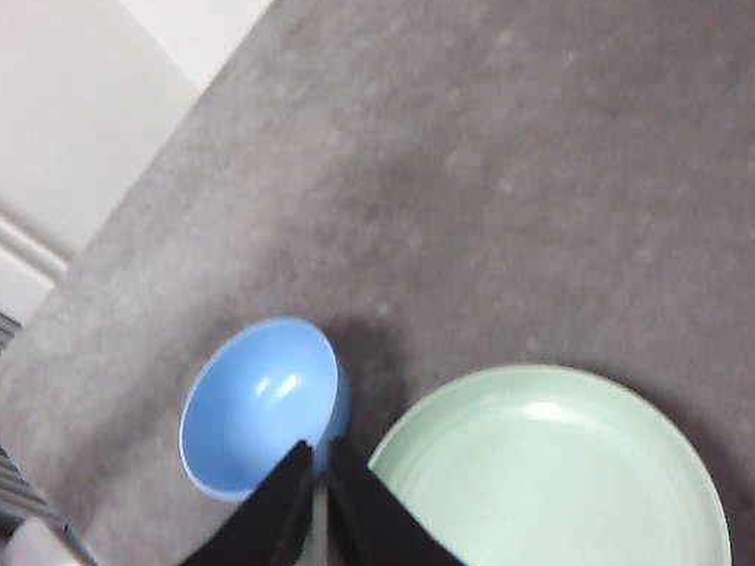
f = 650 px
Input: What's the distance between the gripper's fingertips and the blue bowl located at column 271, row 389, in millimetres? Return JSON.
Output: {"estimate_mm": 401}
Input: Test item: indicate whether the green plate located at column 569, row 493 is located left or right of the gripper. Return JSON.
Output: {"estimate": "right"}
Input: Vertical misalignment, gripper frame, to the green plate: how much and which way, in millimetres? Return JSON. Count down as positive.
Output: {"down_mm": 158}
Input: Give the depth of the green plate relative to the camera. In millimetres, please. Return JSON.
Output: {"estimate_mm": 365}
